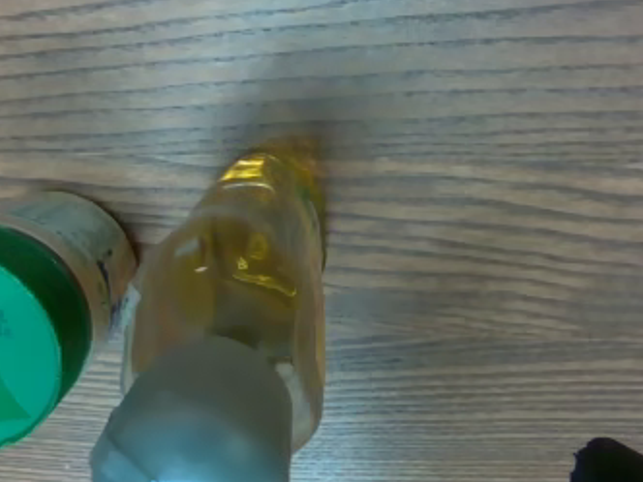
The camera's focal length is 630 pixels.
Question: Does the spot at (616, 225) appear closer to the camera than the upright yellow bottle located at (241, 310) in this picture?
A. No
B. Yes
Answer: A

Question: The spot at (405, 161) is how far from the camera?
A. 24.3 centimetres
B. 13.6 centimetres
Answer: A

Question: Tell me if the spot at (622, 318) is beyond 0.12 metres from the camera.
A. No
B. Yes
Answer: B

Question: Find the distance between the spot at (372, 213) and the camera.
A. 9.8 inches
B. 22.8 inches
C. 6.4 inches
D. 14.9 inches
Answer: A

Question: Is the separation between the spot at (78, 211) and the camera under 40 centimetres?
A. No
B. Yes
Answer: B

